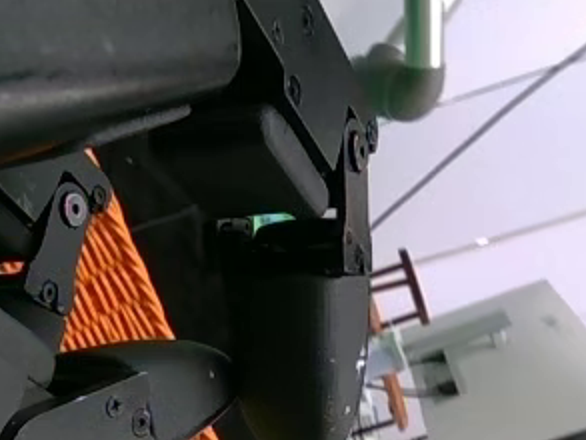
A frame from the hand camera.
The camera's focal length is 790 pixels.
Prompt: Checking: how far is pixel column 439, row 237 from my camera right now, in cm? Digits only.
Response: 210.6

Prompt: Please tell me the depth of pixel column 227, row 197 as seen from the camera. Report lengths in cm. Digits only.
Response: 12.0

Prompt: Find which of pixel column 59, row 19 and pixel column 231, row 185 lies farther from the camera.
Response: pixel column 231, row 185

